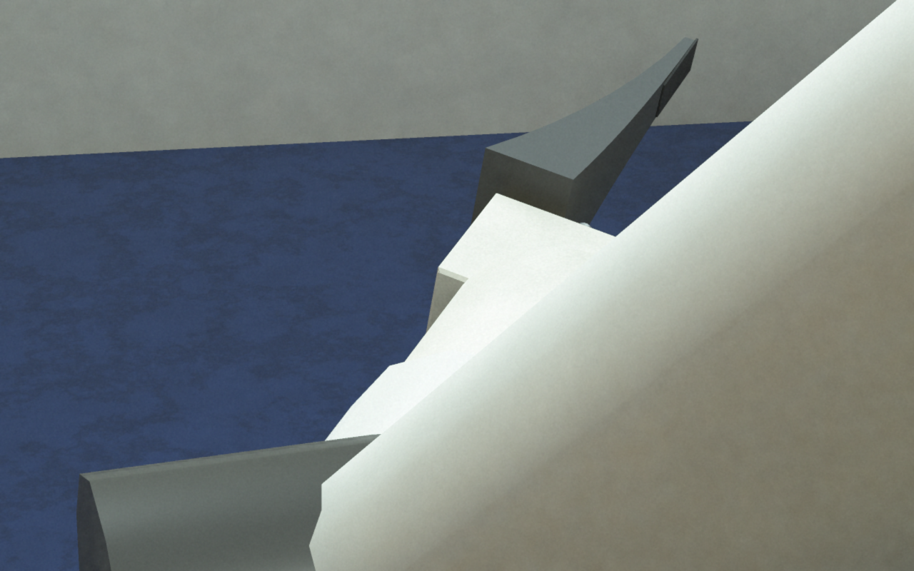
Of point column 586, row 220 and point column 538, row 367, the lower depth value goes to point column 538, row 367.
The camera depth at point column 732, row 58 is 11.2 ft.
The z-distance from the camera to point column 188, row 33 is 10.7 ft.
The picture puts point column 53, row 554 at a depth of 7.5 ft.
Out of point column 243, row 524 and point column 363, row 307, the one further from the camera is point column 363, row 307.
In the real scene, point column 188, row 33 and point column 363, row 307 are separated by 2.1 ft, point to point.
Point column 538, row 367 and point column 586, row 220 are 0.9 ft apart.
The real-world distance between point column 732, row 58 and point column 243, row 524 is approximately 9.9 ft.
